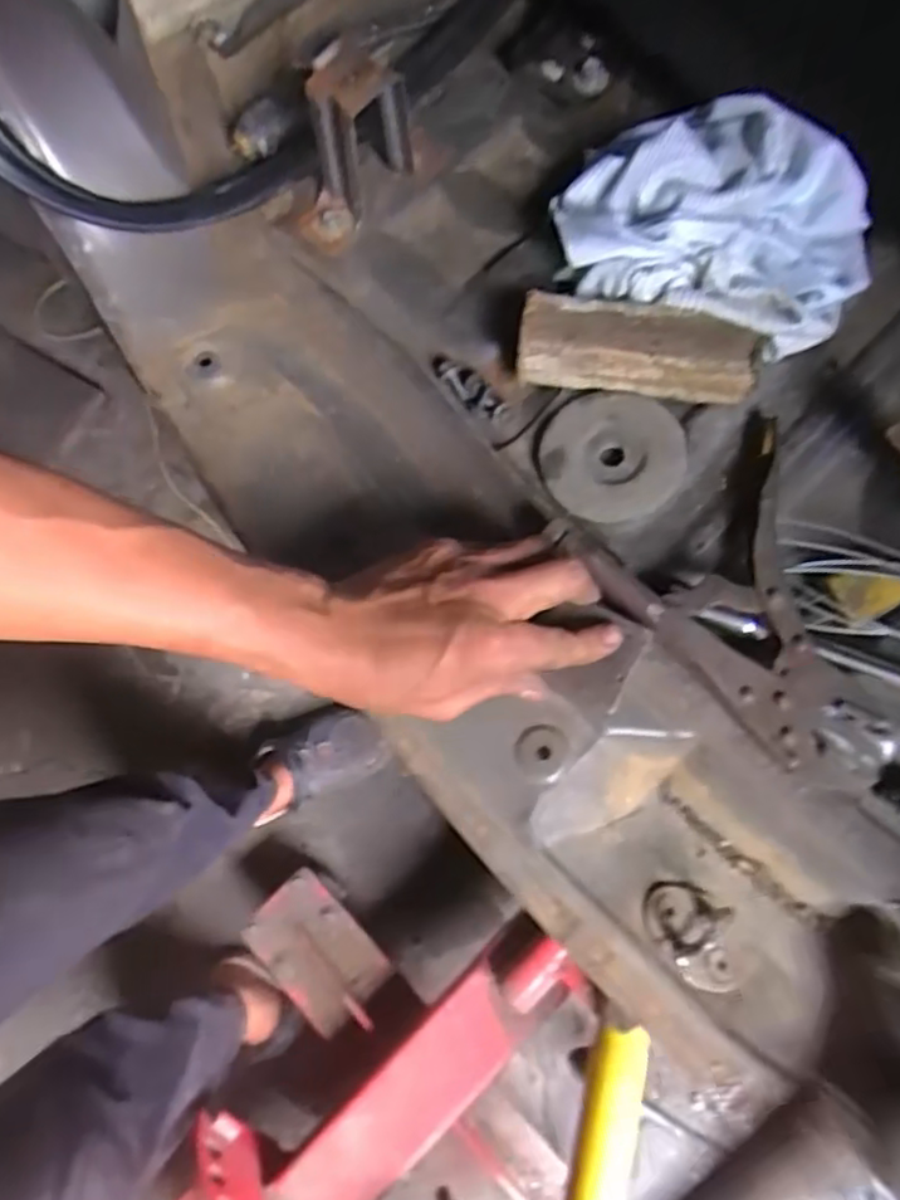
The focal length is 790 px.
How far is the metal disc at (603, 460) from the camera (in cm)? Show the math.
Opposite edges: (536, 459), (687, 459)
Actual size ≈ 9.6 cm
Size in the image = 687 − 536 = 151 px
Distance from the camera = focal length × actual size / size in the image = 790 × 9.6 / 151 = 50.2 cm
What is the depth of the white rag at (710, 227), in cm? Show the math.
Opposite edges: (550, 217), (870, 217)
Actual size ≈ 21.3 cm
Size in the image = 870 − 550 = 320 px
Distance from the camera = focal length × actual size / size in the image = 790 × 21.3 / 320 = 52.6 cm
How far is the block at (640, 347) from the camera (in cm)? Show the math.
Opposite edges: (518, 335), (760, 364)
Actual size ≈ 15.6 cm
Size in the image = √((760 − 518)² + (364 − 335)²) = 244 px
Distance from the camera = focal length × actual size / size in the image = 790 × 15.6 / 244 = 50.5 cm
